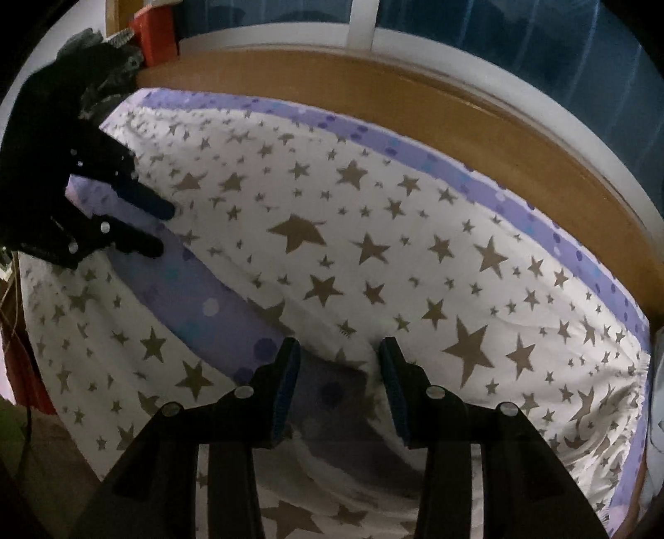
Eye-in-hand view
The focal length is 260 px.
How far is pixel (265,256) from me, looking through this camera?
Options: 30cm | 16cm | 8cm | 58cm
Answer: 16cm
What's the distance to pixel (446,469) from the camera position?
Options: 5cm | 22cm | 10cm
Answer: 5cm
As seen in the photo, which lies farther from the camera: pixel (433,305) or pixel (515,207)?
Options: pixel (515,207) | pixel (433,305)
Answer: pixel (515,207)
